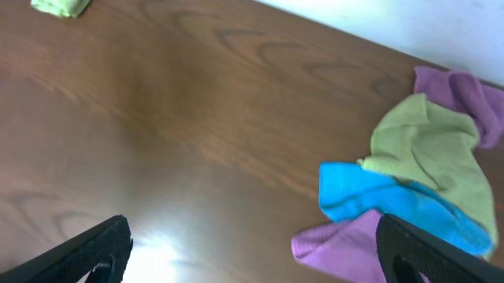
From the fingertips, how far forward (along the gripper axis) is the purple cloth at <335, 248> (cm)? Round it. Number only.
23
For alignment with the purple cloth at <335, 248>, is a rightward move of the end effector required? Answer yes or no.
yes
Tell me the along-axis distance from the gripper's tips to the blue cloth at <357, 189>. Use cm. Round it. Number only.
31
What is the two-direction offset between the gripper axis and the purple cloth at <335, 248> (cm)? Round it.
right: 14, down: 26
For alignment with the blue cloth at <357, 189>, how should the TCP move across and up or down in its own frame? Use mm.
right: 193, down: 201
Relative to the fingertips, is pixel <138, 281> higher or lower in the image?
lower
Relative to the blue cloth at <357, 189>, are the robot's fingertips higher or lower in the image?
lower
